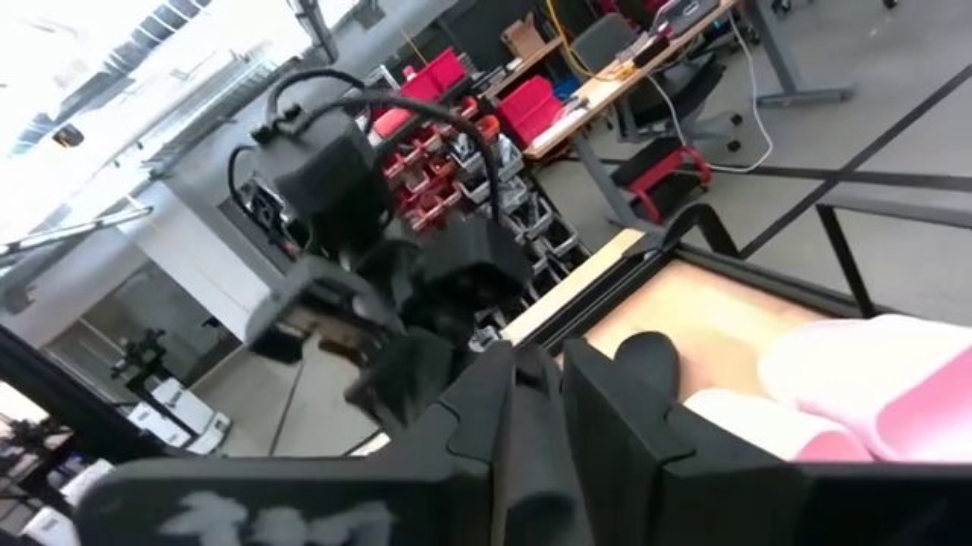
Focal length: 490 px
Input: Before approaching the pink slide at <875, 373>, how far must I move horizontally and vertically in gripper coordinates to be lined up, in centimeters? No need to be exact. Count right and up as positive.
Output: [22, -10]
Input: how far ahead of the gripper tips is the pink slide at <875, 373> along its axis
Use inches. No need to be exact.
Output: 6
